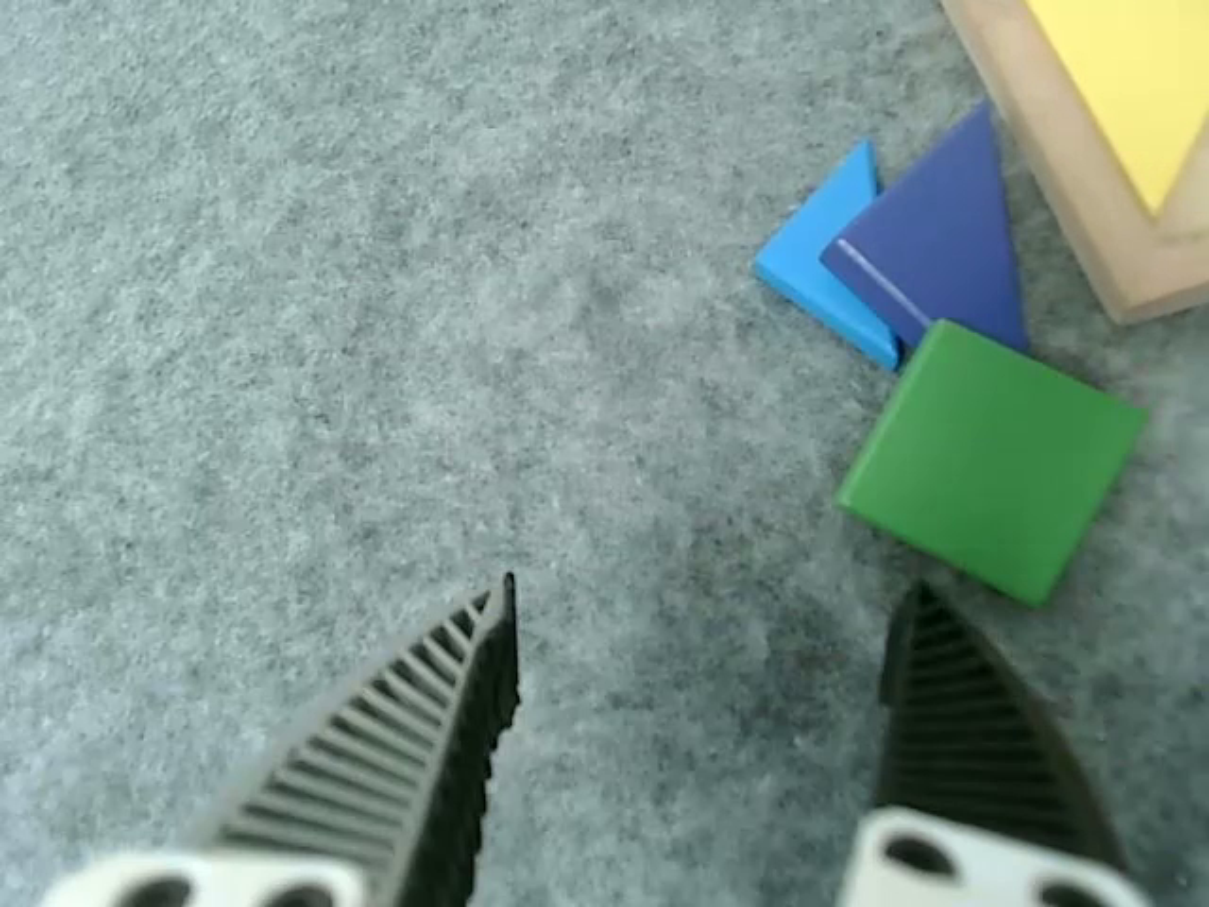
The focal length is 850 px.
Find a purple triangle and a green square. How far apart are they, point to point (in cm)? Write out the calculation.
Purple triangle: at (926, 254), depth ≈ 13.7 cm
Green square: at (988, 463), depth ≈ 12.2 cm
Offset across the image ≈ 3.4 cm
Depth offset = 13.7 - 12.2 = 1.5 cm
Total distance = √(offset across the image² + depth offset²) = √(3.4² + 1.5²) = 3.7 cm
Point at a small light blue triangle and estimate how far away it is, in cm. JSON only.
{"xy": [786, 263], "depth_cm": 14.8}
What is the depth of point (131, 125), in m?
0.23
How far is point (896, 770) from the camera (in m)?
0.09
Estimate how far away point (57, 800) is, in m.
0.17
